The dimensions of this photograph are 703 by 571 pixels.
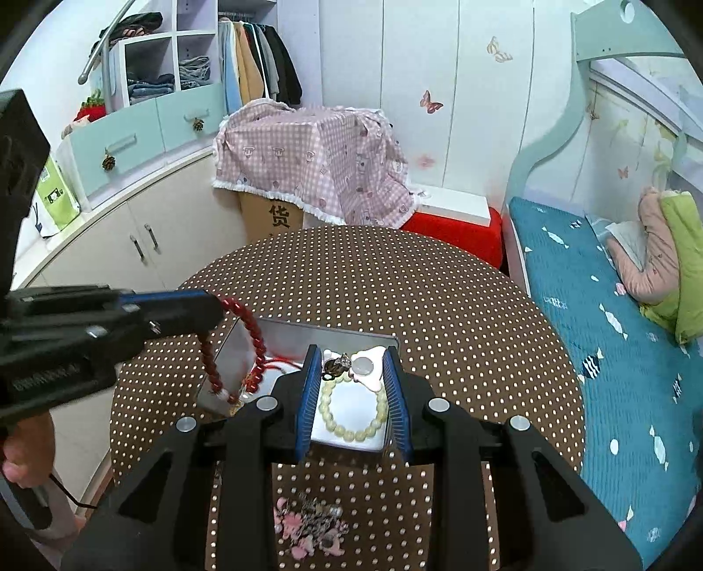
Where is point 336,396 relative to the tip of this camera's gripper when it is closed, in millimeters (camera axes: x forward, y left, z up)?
(107, 14, -65)

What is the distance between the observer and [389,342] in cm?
21.1

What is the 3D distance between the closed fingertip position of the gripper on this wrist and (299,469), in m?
0.137

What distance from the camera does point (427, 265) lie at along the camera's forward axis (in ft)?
1.265

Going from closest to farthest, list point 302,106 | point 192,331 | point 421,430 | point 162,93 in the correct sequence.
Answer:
point 421,430 < point 192,331 < point 162,93 < point 302,106

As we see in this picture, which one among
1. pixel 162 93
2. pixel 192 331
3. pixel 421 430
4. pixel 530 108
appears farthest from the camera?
pixel 530 108

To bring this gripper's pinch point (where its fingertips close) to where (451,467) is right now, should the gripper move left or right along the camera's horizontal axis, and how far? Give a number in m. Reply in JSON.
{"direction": "right", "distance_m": 0.023}

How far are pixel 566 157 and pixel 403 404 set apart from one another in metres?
1.631

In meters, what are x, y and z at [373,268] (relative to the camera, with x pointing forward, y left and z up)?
(0.383, -0.032, 0.025)

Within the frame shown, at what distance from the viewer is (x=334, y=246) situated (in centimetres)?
42.4

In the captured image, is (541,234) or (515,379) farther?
(541,234)

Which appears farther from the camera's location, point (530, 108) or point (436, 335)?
point (530, 108)

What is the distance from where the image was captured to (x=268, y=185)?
3.252ft

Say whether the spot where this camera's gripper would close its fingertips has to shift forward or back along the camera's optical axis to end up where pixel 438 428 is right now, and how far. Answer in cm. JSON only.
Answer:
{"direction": "back", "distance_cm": 6.1}

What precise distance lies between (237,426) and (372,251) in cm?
36.8

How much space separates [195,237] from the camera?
3.113 feet

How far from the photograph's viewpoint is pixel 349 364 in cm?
12.2

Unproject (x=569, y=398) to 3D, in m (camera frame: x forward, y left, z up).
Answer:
(0.208, -0.243, -0.124)

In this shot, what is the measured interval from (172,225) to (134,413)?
831 millimetres

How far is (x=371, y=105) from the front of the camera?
125.3cm

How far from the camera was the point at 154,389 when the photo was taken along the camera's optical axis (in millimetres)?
231

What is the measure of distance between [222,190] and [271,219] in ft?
0.842

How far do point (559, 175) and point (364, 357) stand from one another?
1611 mm

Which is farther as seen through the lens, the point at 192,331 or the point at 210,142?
the point at 210,142

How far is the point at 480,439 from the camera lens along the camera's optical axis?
63mm

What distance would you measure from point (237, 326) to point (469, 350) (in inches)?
9.40

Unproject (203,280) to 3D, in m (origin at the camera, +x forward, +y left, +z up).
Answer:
(0.371, 0.225, 0.009)
